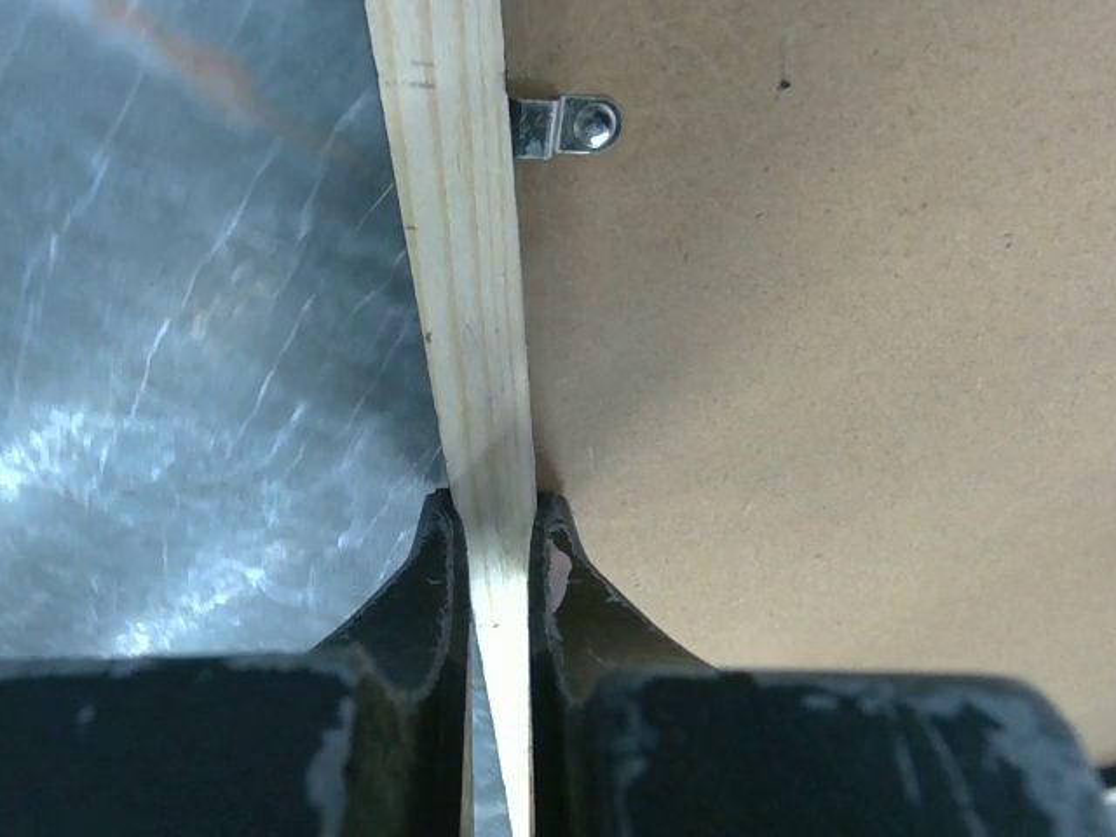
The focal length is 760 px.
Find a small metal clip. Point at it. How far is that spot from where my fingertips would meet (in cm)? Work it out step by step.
Where the fingertips would meet: pixel (504, 515), depth: about 14.9 cm
Small metal clip: pixel (571, 122), depth: about 11.4 cm
Ahead = object depth - fingertip depth = 11.4 - 14.9 = -3.5 cm
Right of the fingertips: about 1.1 cm
Down from the fingertips: about -6.4 cm
Distance = sqrt(ahead^2 + right^2 + down^2) = sqrt((-3.5)^2 + 1.1^2 + (-6.4)^2) = 7.4 cm
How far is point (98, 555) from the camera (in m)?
0.15
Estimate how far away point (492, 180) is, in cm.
11.2
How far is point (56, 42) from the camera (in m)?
0.10
